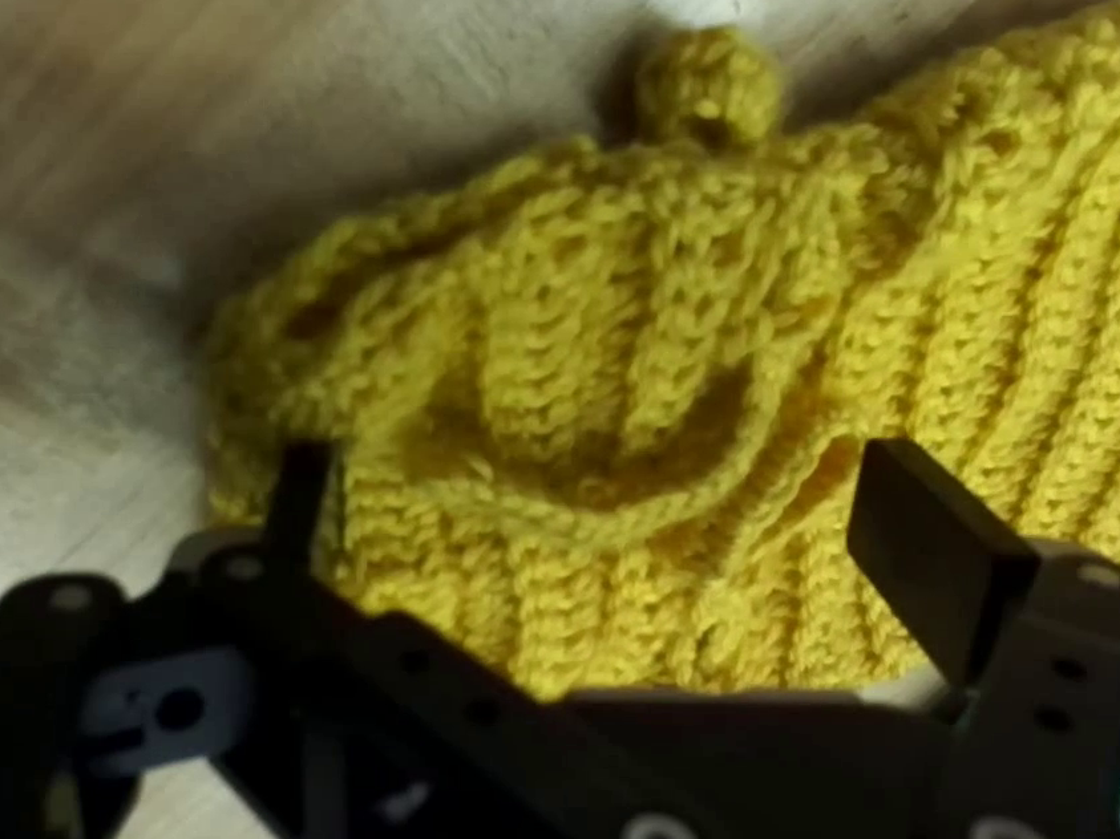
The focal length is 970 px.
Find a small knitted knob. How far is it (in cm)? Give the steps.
Location: (710, 86)
Edges: (635, 89), (780, 89)
Size in pixels = 780 - 635 = 145 px
Actual size ≈ 2.2 cm
Distance from the camera = focal length · actual size / size in pixels = 970 · 2.2 / 145 = 14.7 cm
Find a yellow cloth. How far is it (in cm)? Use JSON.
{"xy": [603, 345], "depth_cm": 15.3}
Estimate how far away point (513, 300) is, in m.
0.142
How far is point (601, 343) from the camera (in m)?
0.152
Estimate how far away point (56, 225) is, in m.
0.128
